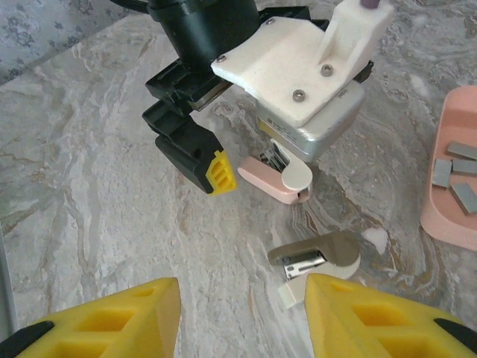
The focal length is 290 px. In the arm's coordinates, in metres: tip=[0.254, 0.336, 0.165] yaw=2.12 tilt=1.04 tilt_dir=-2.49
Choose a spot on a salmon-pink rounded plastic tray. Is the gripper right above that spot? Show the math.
Salmon-pink rounded plastic tray: at (444, 220)
Spot straight below the gripper: (279, 336)
Error right in the image ≈ 0.119 m
Error up in the image ≈ 0.060 m
Image right, in the arm's axes = (cos(yaw), sin(yaw)) = (cos(2.12), sin(2.12)) = (-0.522, 0.853)
Image up, in the arm's axes = (-sin(yaw), cos(yaw)) = (-0.853, -0.522)
Move = error right × image right + error up × image up = 0.119 × (-0.522, 0.853) + 0.060 × (-0.853, -0.522) = (-0.113, 0.070) m
Goal = tip + move = (0.254, 0.336) + (-0.113, 0.070) = (0.141, 0.406) m
Distance to move = √((-0.113)² + 0.070²) = 0.133 m
Lined up (within 0.02 m)? 0.133 ≥ 0.02, so no
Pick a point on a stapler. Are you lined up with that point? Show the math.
Stapler: at (330, 253)
Spot straight below the gripper: (279, 336)
Error right in the image ≈ 0.044 m
Error up in the image ≈ 0.048 m
Image right, in the arm's axes = (cos(yaw), sin(yaw)) = (cos(2.12), sin(2.12)) = (-0.522, 0.853)
Image up, in the arm's axes = (-sin(yaw), cos(yaw)) = (-0.853, -0.522)
Move = error right × image right + error up × image up = 0.044 × (-0.522, 0.853) + 0.048 × (-0.853, -0.522) = (-0.064, 0.012) m
Goal = tip + move = (0.254, 0.336) + (-0.064, 0.012) = (0.190, 0.348) m
Distance to move = √((-0.064)² + 0.012²) = 0.065 m
Lined up (within 0.02 m)? 0.065 ≥ 0.02, so no
